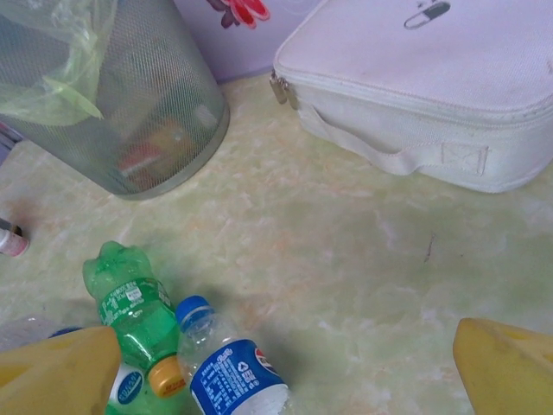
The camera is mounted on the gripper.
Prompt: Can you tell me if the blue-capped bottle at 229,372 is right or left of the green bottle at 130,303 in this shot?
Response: Right

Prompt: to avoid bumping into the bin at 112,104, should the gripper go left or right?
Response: Right

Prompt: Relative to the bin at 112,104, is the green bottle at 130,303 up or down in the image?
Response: Down

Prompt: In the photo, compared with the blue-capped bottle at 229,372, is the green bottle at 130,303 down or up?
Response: Up

